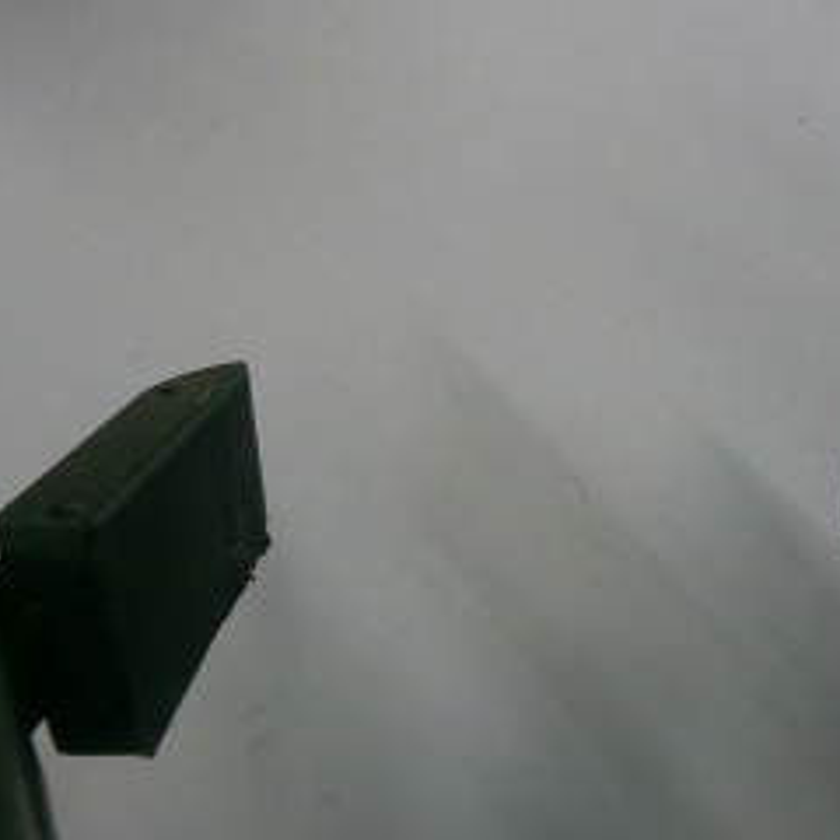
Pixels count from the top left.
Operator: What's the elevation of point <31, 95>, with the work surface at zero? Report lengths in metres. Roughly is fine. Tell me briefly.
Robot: It's 0.00 m up.
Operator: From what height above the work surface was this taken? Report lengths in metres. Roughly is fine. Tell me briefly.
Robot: It's 0.12 m up.
